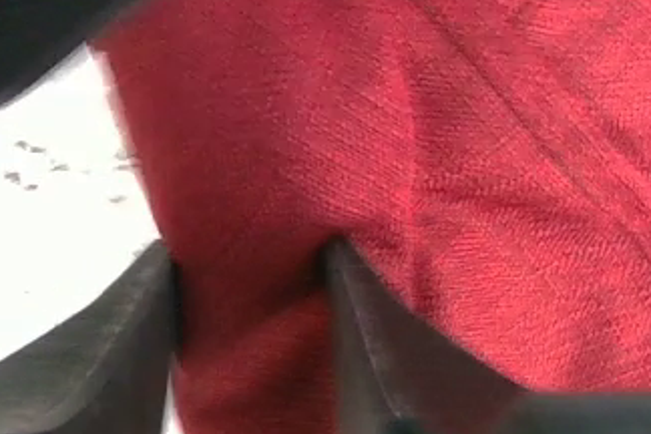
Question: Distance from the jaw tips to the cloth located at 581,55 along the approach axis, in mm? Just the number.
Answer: 26

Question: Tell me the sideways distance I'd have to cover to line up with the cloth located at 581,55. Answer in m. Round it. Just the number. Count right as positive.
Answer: +0.06

